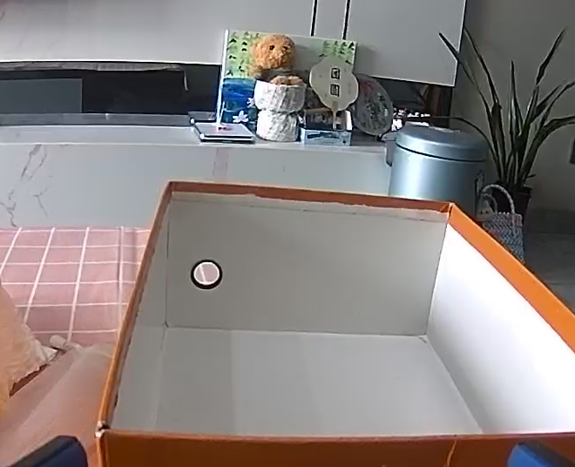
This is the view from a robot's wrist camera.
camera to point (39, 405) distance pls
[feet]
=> approx. 1.1 ft
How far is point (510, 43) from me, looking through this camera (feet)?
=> approx. 6.6 ft
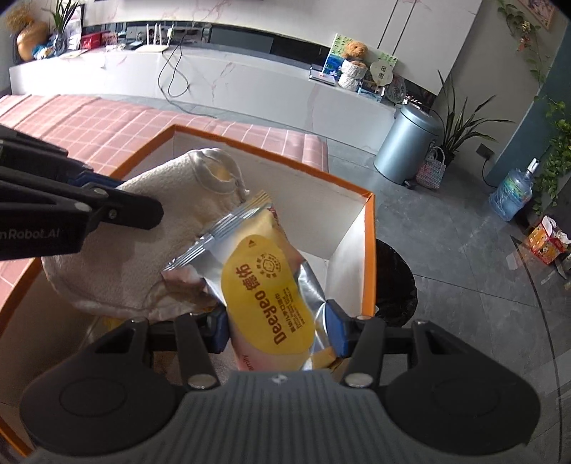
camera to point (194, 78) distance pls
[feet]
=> approx. 4.0 ft
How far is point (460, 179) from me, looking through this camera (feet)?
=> approx. 5.5 ft
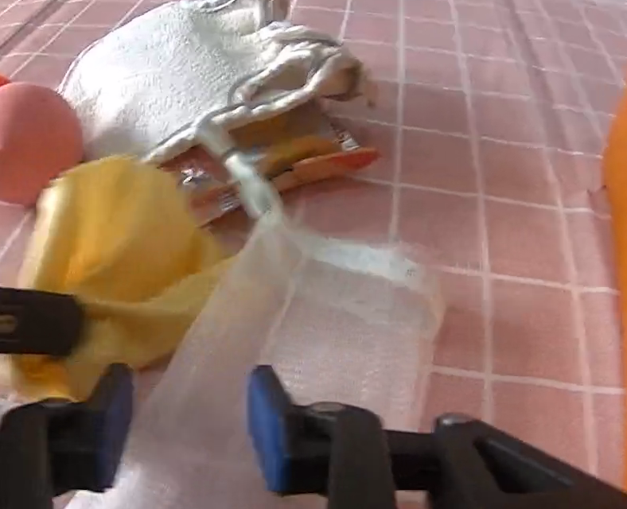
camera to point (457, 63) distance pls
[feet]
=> approx. 1.1 ft
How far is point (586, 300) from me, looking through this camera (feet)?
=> approx. 0.7 ft
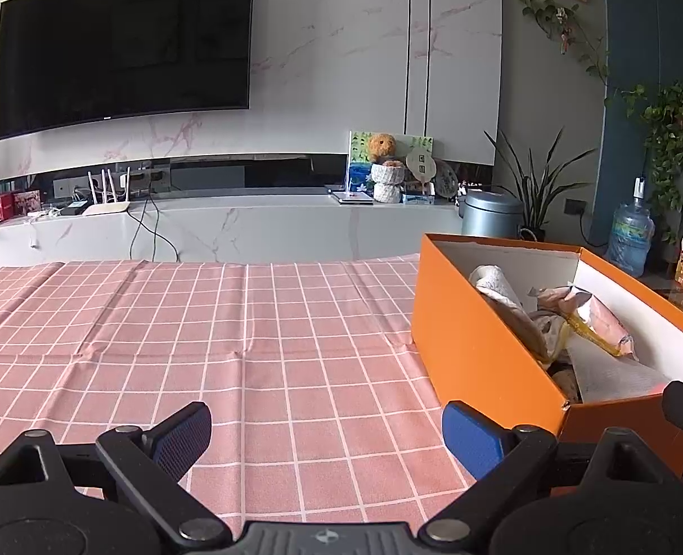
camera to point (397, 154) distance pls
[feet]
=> approx. 5.9 ft
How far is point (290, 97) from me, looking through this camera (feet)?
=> approx. 5.5 ft
